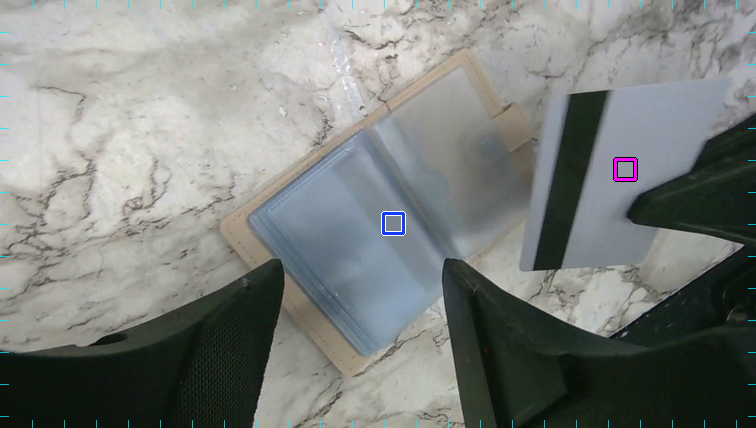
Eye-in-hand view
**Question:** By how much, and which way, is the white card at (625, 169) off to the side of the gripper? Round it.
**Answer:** right: 4 inches

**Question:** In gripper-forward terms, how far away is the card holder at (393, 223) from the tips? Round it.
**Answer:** 2 inches

